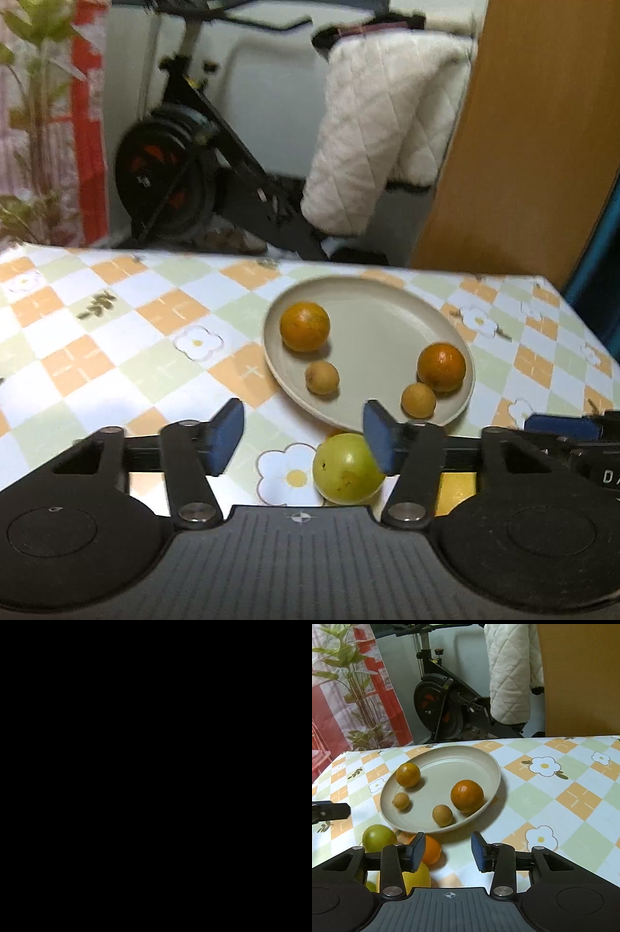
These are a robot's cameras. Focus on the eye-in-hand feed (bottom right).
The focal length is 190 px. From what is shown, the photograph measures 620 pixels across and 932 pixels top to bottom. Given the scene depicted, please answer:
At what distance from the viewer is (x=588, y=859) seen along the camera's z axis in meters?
0.166

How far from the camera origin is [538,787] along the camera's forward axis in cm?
26.9

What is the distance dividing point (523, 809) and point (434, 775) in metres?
0.164

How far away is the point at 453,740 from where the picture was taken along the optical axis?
1.394 metres

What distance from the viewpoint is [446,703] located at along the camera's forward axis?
1137 mm

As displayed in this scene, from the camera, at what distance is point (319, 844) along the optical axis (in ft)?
0.844

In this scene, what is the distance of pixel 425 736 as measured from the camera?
5.006 ft

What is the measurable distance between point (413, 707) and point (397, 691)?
212 millimetres

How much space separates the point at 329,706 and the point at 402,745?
53.6 centimetres

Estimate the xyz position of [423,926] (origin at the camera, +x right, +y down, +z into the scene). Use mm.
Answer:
(-11, 39, 38)

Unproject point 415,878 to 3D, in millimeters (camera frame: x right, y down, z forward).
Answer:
(-45, 92, 151)

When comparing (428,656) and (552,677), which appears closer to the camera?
(552,677)

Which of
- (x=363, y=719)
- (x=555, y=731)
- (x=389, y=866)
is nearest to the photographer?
(x=389, y=866)

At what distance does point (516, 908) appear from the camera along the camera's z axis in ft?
0.147

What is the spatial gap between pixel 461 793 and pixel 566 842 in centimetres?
14.4

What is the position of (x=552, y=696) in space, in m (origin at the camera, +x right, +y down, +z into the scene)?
(0.242, -0.227, 0.444)

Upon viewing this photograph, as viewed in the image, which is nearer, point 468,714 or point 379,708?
point 379,708

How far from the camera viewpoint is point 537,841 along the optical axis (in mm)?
203

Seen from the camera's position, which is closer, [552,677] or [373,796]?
[373,796]

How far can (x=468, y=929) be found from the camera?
0.037 meters

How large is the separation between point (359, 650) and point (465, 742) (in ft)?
2.885

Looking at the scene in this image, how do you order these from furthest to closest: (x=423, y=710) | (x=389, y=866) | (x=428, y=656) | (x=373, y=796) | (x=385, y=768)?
(x=423, y=710) > (x=428, y=656) > (x=385, y=768) > (x=373, y=796) > (x=389, y=866)

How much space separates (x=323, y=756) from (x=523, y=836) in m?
1.004
